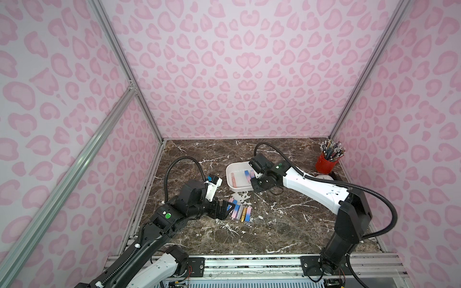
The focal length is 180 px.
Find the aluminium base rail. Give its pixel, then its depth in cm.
(246, 268), 75.9 cm
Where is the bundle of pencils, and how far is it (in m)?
(333, 151), 0.926 m
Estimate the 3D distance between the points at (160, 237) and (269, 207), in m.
0.589
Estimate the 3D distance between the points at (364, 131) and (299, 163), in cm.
38.0
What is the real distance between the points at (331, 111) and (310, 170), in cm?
39.9
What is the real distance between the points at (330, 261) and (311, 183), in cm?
33.6
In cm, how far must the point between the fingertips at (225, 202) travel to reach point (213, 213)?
10.7
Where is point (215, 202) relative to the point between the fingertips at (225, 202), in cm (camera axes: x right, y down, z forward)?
-2.9, -2.7, -10.3
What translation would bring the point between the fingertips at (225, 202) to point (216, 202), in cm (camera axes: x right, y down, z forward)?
-2.4, -2.7, -10.7
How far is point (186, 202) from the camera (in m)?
0.532
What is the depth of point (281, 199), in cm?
95.1
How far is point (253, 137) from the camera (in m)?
1.278
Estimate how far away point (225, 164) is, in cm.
110.0
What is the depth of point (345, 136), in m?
1.148
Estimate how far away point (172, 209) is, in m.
0.519
